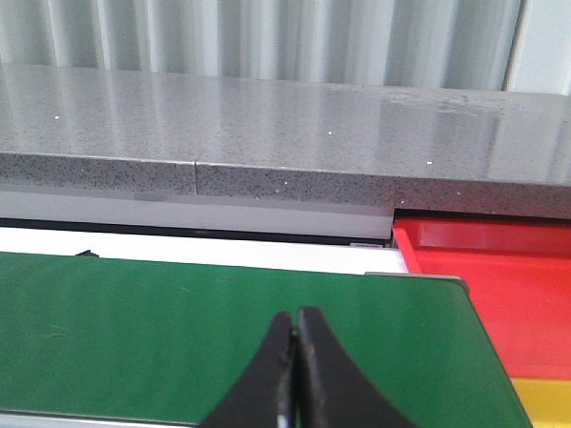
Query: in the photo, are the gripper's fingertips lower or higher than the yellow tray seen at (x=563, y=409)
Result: Higher.
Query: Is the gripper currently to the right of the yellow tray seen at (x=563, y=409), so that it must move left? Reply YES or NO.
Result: NO.
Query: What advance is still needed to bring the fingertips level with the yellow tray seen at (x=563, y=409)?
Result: 16.3 cm.
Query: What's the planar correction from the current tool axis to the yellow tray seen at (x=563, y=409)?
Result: Right 18.3 cm, down 16.8 cm.
